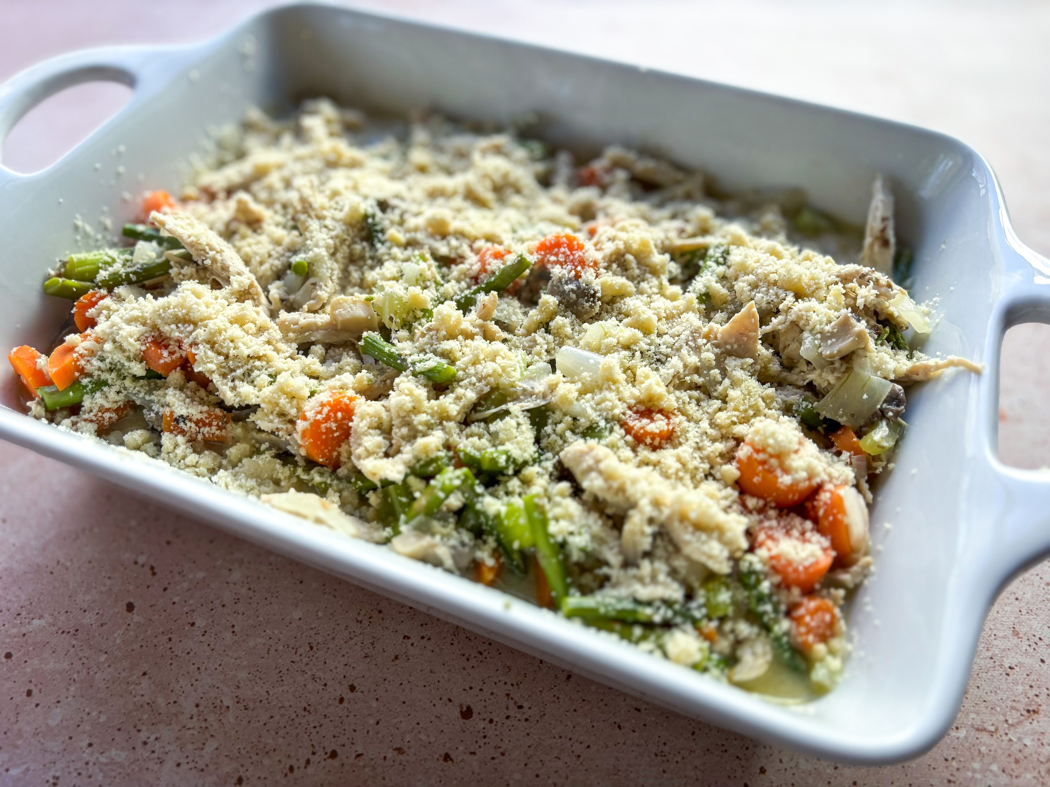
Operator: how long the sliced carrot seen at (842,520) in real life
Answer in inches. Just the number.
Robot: 1.0
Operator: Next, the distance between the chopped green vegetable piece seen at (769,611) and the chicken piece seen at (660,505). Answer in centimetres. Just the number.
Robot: 4.3
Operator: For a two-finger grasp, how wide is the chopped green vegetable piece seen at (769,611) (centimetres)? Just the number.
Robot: 0.9
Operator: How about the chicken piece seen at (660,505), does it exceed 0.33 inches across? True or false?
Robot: True.
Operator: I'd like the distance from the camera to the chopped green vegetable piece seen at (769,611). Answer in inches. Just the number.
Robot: 11.5
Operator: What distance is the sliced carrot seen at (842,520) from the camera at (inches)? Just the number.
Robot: 11.8
